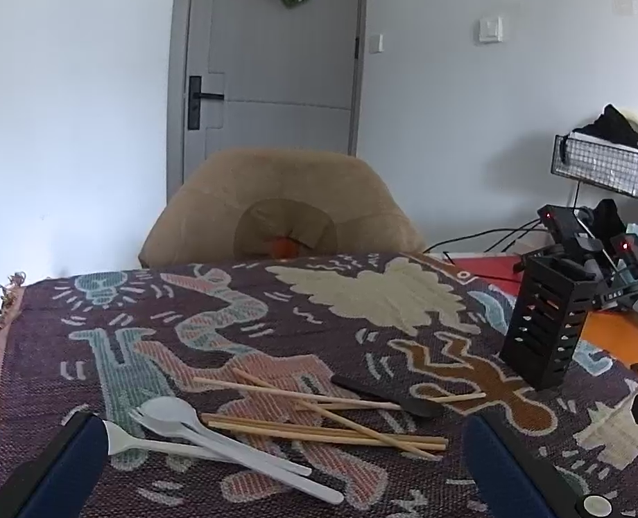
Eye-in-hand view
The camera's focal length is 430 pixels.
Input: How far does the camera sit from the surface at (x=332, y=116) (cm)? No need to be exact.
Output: Around 185 cm.
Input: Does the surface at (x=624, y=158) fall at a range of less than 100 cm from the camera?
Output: Yes.
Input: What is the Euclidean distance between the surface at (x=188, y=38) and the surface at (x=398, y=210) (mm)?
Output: Around 1199 mm.
